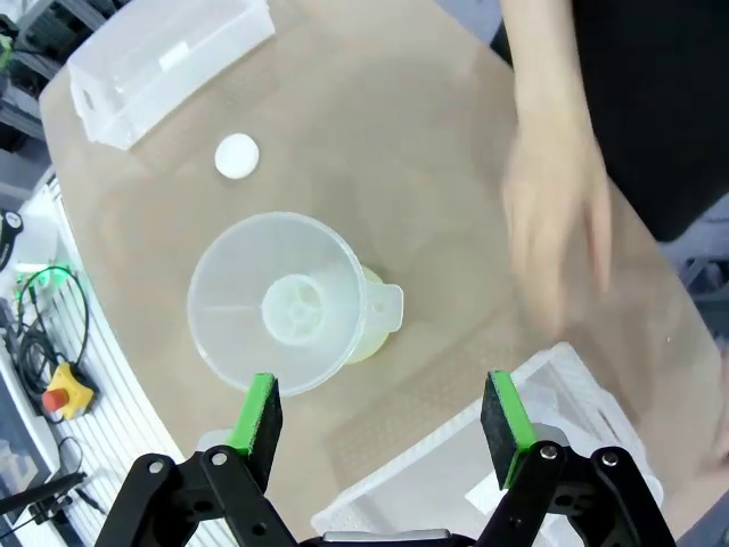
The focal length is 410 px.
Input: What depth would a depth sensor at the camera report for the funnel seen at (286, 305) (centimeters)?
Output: 26.9
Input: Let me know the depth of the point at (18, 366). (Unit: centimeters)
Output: 63.6
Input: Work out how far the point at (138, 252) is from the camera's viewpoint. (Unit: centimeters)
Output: 47.6
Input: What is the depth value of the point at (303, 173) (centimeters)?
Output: 45.3
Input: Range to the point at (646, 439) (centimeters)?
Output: 36.6
